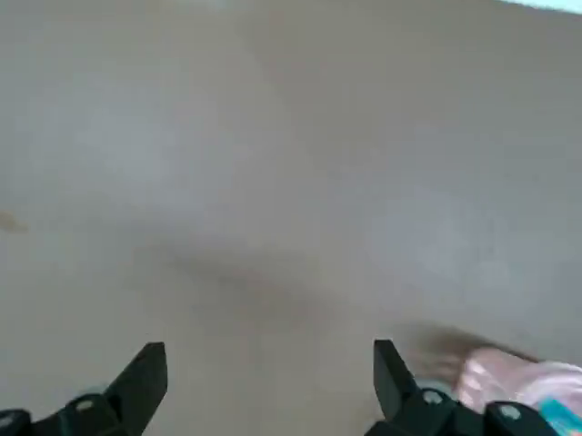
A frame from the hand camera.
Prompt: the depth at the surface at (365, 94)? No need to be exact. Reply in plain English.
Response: The distance between the camera and the surface at (365, 94) comes out to 45 centimeters.

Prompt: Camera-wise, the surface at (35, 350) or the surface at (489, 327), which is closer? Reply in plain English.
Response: The nearer to the camera, of the surface at (35, 350) and the surface at (489, 327), is the surface at (489, 327).

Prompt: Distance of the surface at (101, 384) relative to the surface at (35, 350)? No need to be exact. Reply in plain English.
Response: From the surface at (35, 350) to the surface at (101, 384) it is 11 centimeters.

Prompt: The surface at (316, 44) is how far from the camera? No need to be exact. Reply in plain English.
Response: The distance between the camera and the surface at (316, 44) comes out to 46 centimeters.

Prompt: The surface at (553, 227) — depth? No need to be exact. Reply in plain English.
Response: The surface at (553, 227) has a depth from the camera of 41 centimeters.

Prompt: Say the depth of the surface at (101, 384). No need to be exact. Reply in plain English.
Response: From where the picture was taken, the surface at (101, 384) is about 46 centimeters away.

